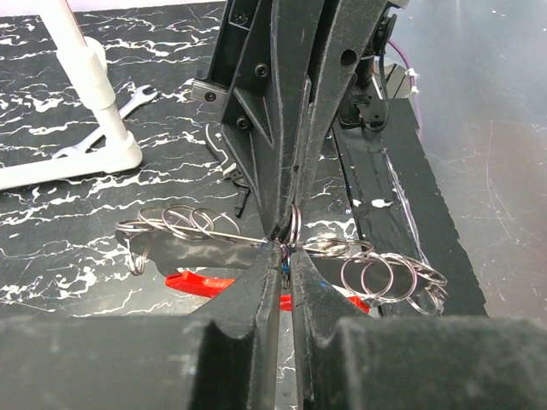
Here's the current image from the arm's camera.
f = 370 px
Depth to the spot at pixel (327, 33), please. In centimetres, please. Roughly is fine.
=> The camera is 15 centimetres from the spot at pixel (327, 33).
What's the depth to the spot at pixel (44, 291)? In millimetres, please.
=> Its depth is about 418 millimetres.
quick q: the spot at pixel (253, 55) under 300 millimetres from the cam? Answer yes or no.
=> Yes
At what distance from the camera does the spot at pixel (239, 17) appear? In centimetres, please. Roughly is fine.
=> I'd say 17 centimetres.
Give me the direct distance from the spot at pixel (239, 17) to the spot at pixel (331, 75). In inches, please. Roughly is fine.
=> It's about 2 inches.
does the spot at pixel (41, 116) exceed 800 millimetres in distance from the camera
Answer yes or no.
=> No
